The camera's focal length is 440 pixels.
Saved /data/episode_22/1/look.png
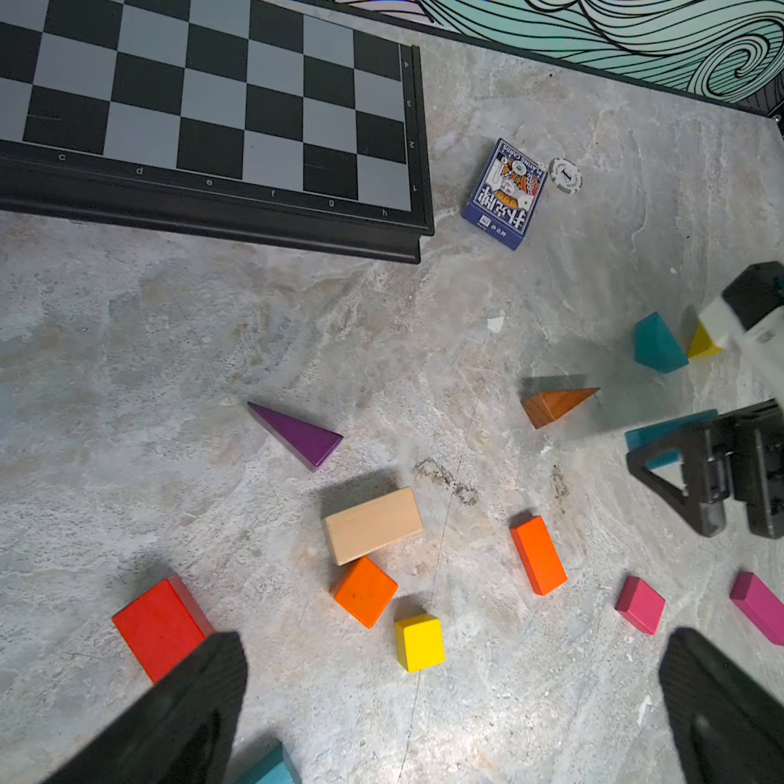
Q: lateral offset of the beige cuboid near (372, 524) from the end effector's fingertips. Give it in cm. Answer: left by 4.9 centimetres
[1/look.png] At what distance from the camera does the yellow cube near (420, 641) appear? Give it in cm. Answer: ~27.6 centimetres
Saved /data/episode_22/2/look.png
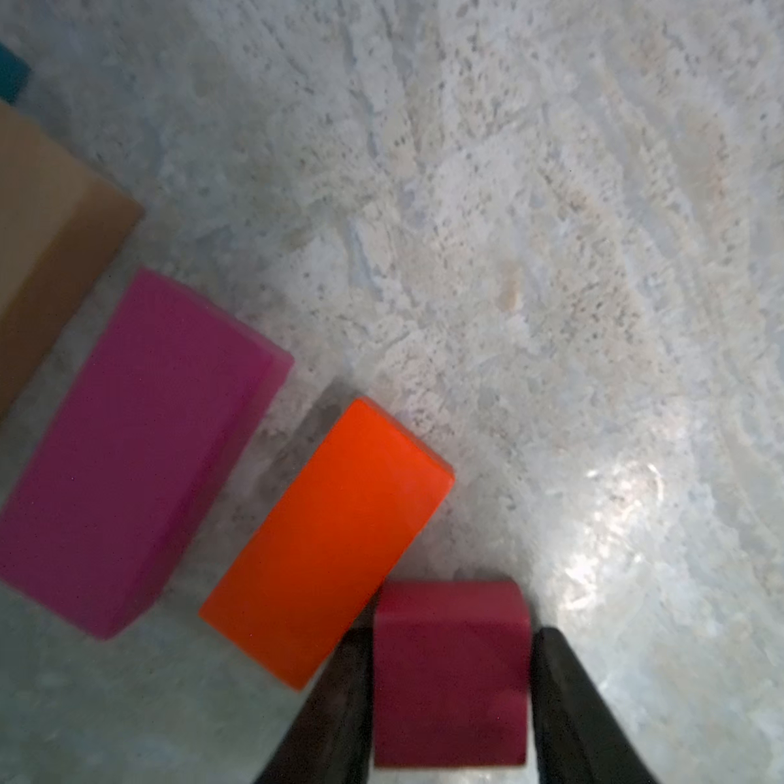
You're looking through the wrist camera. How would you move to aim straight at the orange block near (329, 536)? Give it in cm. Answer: left by 2.2 centimetres / up by 3.0 centimetres
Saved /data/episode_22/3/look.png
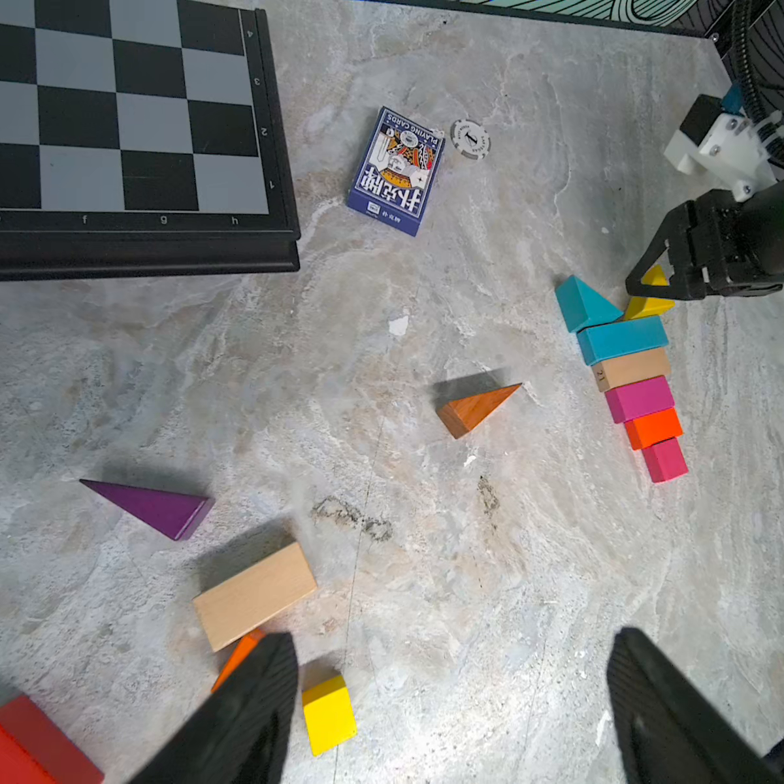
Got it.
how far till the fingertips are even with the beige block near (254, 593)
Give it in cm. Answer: ~10.8 centimetres
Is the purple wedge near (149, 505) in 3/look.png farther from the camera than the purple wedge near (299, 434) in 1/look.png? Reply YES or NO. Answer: NO
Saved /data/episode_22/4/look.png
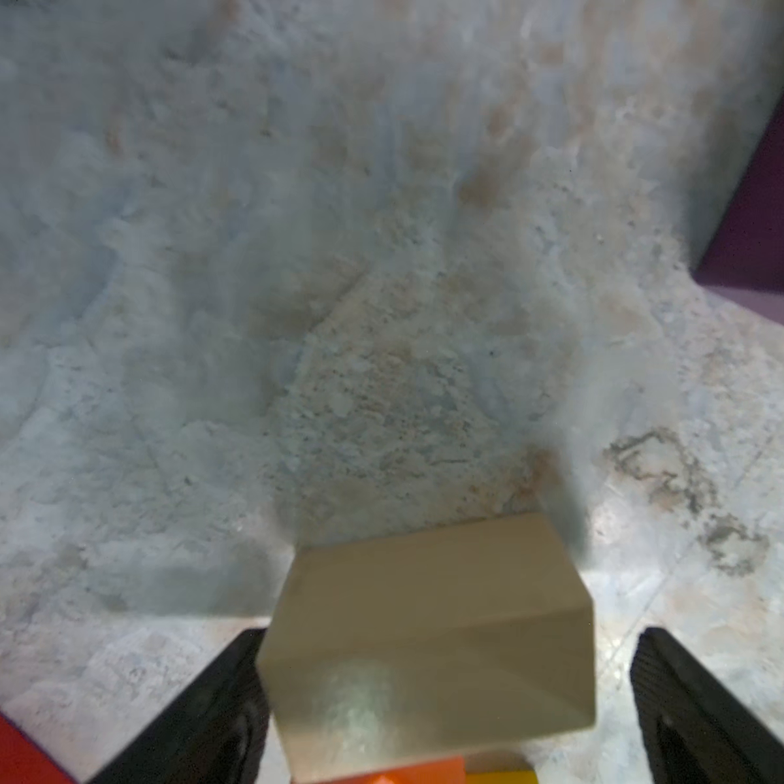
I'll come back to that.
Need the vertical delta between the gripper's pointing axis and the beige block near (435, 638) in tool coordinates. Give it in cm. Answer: up by 2.0 centimetres
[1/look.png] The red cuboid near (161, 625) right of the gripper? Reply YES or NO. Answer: NO
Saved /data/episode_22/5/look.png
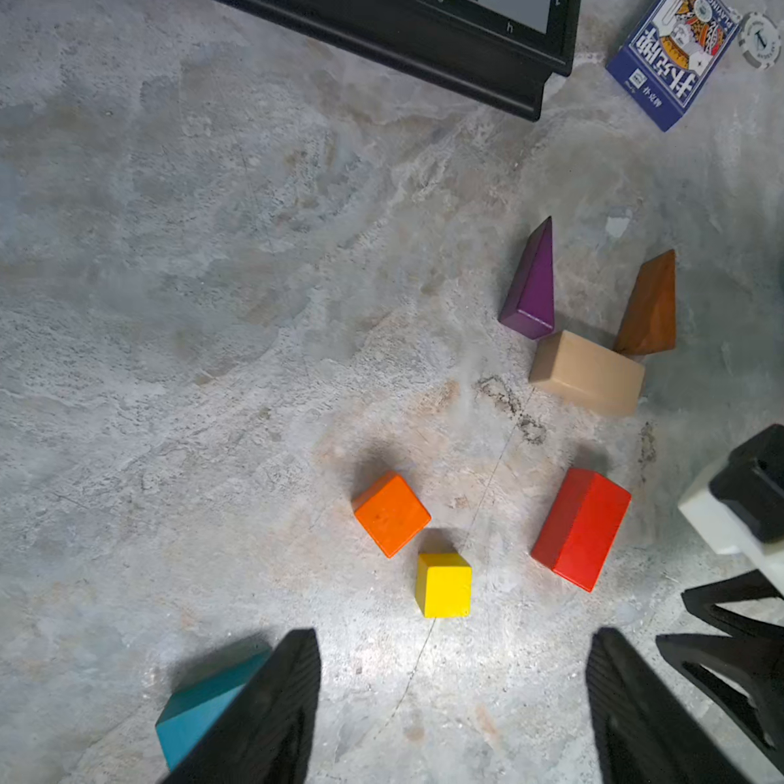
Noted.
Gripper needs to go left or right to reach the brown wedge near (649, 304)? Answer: right
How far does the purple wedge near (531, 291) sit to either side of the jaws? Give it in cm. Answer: right by 4.6 centimetres
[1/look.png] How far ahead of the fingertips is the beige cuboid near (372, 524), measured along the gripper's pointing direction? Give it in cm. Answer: ~15.4 centimetres
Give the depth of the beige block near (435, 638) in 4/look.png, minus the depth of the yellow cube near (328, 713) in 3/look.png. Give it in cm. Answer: -16.7 centimetres
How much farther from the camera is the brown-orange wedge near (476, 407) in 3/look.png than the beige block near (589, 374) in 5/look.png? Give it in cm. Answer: 5.8 centimetres
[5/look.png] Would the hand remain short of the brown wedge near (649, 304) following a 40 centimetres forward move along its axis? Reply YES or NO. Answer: NO
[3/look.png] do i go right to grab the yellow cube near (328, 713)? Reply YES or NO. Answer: NO
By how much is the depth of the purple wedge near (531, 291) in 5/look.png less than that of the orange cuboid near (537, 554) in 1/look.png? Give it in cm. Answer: 8.5 centimetres
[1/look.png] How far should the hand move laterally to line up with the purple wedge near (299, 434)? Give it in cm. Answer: left by 9.5 centimetres
